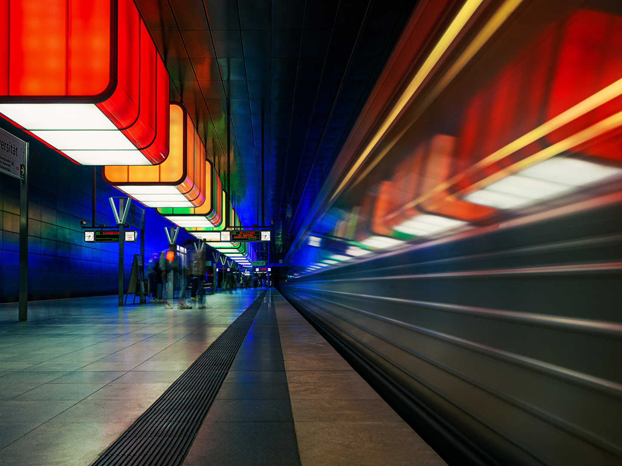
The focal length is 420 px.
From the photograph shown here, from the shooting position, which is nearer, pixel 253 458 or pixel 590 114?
pixel 590 114

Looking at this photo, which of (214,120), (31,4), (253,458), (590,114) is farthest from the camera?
(214,120)

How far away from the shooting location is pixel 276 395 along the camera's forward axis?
3084mm

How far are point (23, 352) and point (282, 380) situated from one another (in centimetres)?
339

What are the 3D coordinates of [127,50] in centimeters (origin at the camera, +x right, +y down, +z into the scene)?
(-269, -268, 615)

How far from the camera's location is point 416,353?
105 inches

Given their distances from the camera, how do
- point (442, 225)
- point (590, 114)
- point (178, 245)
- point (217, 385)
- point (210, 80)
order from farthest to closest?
point (178, 245) → point (210, 80) → point (217, 385) → point (442, 225) → point (590, 114)

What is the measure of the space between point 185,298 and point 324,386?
13.1m

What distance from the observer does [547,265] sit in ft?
4.61

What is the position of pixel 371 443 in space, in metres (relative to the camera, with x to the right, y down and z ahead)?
(0.31, 1.07, 2.16)

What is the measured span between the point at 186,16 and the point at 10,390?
6.68 m

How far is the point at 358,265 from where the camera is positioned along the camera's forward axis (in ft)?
14.8

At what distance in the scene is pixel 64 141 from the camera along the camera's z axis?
289 inches

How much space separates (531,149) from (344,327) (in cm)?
422

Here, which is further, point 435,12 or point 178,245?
point 178,245

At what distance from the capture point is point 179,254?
45.6 ft

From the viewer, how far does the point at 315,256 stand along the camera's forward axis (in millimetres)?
8725

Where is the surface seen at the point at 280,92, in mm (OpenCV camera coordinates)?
(-755, -3477, 10420)

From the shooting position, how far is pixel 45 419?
98.9 inches

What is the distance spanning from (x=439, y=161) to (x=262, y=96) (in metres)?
8.97

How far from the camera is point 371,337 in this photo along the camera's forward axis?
3914mm

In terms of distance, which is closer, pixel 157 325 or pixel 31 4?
pixel 31 4

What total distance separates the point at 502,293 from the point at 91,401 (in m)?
2.74
